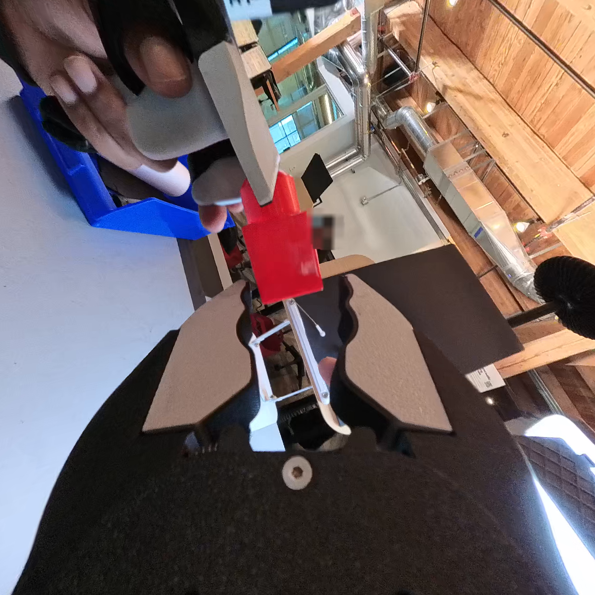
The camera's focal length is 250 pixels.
range to the surface at (535,317): 1.1 metres
the surface at (585,198) distance from lens: 2.3 metres
the surface at (417,32) observed depth: 3.3 metres
